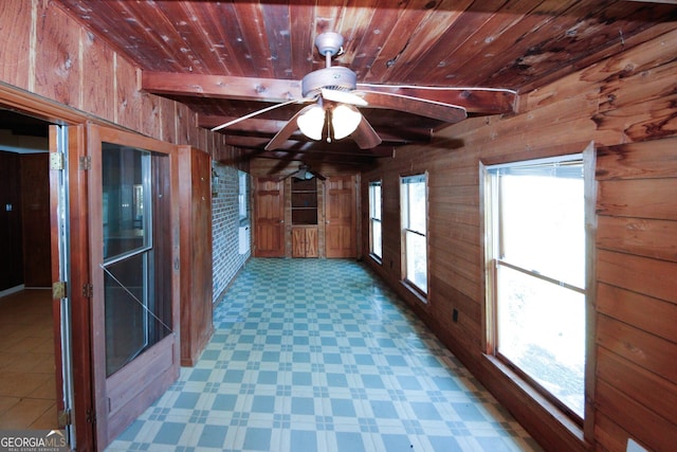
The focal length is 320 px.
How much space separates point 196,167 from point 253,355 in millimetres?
1854

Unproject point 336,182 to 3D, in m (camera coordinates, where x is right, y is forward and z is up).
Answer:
(-0.04, 7.59, 1.04)

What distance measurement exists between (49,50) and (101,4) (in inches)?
12.4

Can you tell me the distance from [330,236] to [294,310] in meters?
3.56

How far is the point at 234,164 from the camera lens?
18.5 ft

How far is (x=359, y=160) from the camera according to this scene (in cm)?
640

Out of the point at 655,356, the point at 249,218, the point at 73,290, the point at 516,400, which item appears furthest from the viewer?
the point at 249,218

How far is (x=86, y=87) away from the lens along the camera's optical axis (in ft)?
5.49

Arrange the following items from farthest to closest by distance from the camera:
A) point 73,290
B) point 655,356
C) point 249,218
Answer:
1. point 249,218
2. point 73,290
3. point 655,356

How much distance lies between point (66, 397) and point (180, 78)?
2.03 meters

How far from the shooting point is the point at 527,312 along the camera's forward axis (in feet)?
7.43

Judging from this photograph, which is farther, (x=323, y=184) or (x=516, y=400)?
(x=323, y=184)

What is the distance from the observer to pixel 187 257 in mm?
2791

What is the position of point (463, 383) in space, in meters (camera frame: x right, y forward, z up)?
(1.04, 2.63, -1.31)

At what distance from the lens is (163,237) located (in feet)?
8.41

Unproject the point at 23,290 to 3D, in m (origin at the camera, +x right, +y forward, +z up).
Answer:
(-4.96, 5.01, -1.02)

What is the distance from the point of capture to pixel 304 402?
2.39 m

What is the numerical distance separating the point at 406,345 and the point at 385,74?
8.42ft

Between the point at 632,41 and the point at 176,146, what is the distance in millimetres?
2911

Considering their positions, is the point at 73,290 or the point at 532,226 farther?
the point at 532,226

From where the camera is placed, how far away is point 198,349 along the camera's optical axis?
120 inches

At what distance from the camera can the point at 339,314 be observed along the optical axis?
4129 millimetres

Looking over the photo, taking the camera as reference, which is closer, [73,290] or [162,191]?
[73,290]
